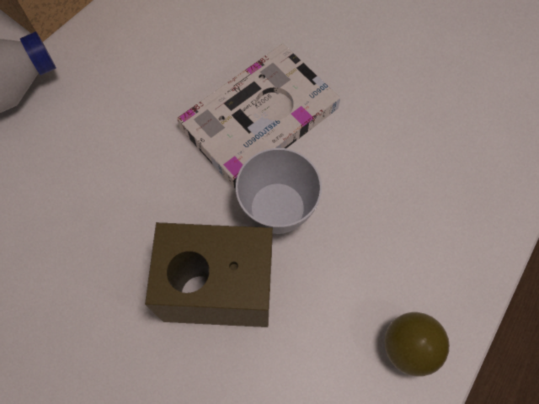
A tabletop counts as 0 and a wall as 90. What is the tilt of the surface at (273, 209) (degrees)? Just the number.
0
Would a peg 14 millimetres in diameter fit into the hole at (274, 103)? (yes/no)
Yes
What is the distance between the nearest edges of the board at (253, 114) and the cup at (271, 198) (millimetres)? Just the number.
10
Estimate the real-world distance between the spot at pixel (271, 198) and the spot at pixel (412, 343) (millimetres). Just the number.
141
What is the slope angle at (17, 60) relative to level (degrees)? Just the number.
46
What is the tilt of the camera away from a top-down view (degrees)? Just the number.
22
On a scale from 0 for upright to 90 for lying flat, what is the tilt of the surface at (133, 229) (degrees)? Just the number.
90
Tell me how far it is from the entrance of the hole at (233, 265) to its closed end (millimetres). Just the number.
6
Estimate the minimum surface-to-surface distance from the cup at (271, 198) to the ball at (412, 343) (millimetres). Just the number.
85
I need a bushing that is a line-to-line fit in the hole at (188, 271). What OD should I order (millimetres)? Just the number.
25
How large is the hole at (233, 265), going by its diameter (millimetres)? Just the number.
5
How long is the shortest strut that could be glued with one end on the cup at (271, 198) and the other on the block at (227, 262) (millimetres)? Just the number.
7
